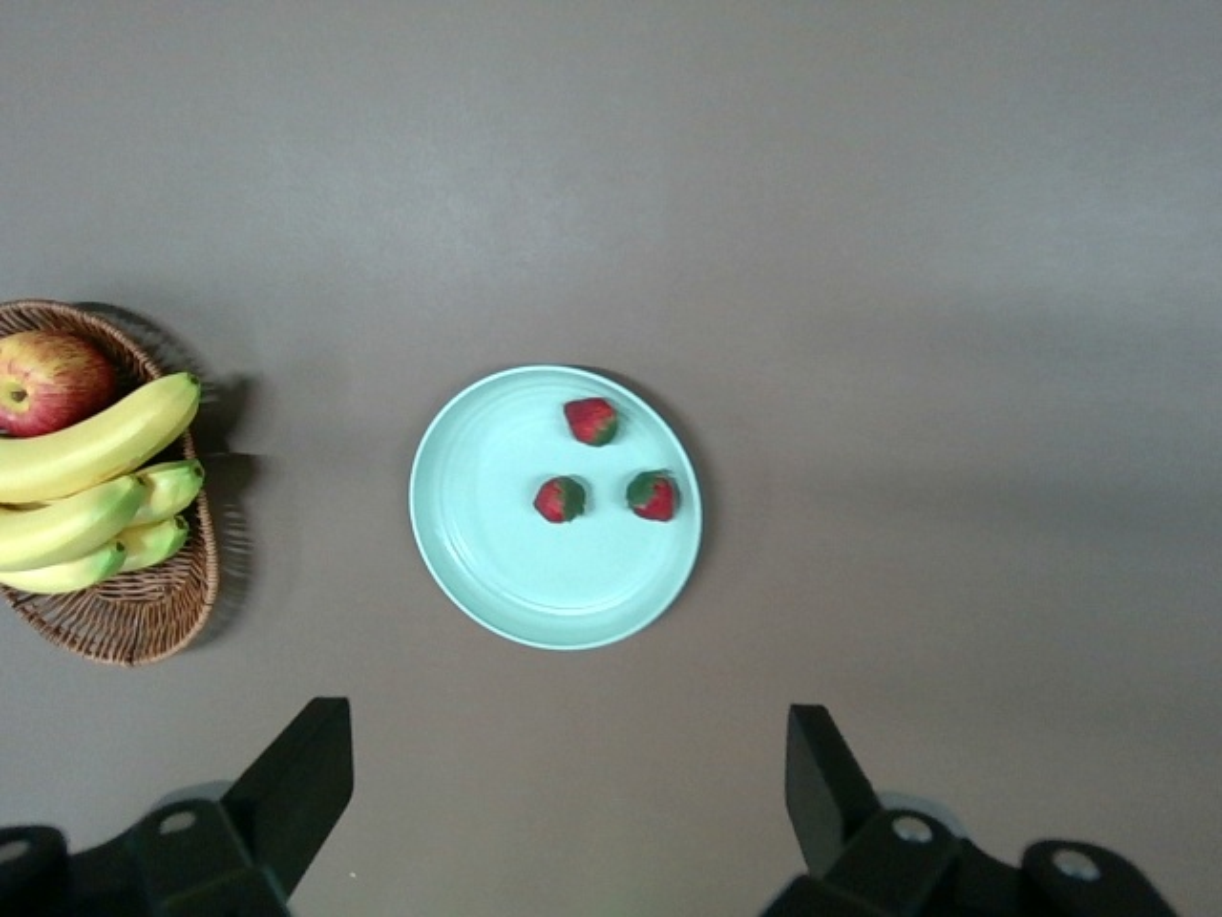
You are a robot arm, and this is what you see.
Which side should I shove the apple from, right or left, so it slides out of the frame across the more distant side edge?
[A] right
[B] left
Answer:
B
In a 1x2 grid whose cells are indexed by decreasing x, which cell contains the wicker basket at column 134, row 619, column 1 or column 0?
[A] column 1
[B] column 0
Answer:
A
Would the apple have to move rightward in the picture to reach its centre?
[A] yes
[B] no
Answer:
A
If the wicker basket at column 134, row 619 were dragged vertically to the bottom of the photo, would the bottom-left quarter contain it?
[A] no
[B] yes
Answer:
B
